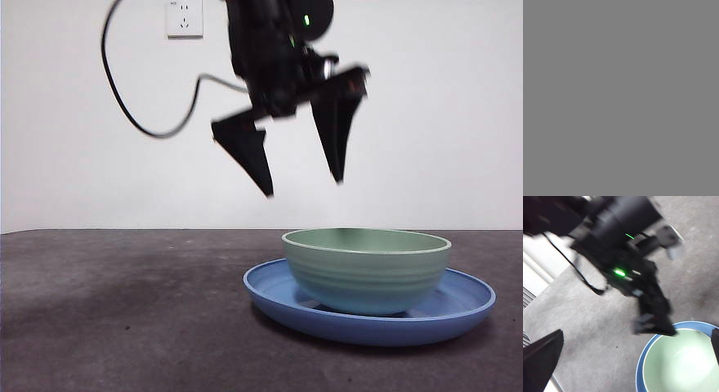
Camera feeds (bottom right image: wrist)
| the bowl at (683, 363) in-plane gripper correction | Right: 8.7 centimeters, then down: 20.4 centimeters |
| forward TCP travel left to the bowl at (683, 363) | 20.1 centimeters |
